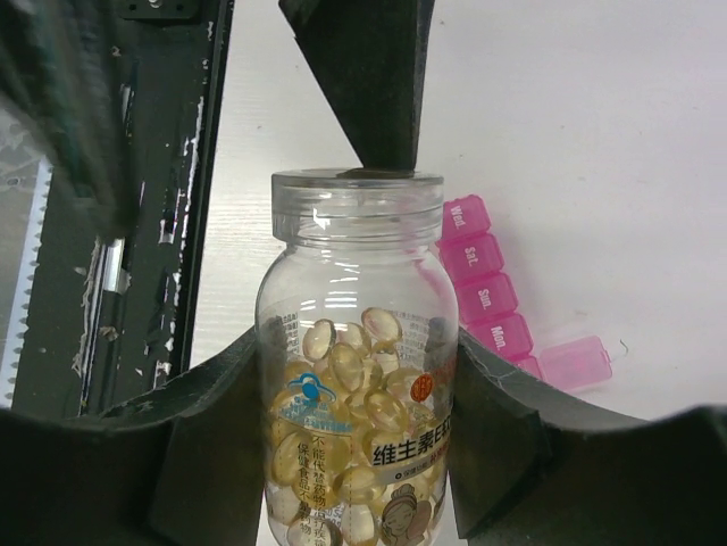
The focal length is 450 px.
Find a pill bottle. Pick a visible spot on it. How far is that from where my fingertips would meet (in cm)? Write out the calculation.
Where the fingertips would meet: pixel (358, 324), depth ≈ 14.9 cm
Pill bottle: pixel (357, 309), depth ≈ 9.0 cm
Ahead = object depth − fingertip depth = 9.0 − 14.9 = -5.9 cm
Right of the fingertips ≈ 0.1 cm
Down from the fingertips ≈ -1.0 cm
Total distance = √(ahead² + right² + down²) = √((-5.9)² + 0.1² + (-1.0)²) = 6.0 cm
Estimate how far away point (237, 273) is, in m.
0.329
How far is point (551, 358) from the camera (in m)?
0.285
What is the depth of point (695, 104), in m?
0.334
